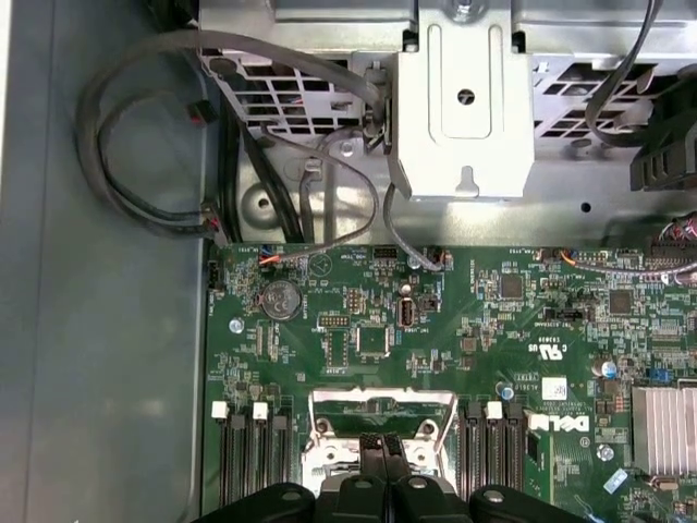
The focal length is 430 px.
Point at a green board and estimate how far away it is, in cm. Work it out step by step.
Location: (524, 321)
Opposite edges: (206, 377), (634, 386)
Size in the image = sqrt((634 - 206)^2 + (386 - 377)^2) = 428 px
True size ≈ 22.6 cm
Distance = focal length * true size / size in the image = 430 * 22.6 / 428 = 22.7 cm
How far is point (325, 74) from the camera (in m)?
0.146
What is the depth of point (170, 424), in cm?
19.3
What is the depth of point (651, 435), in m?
0.214
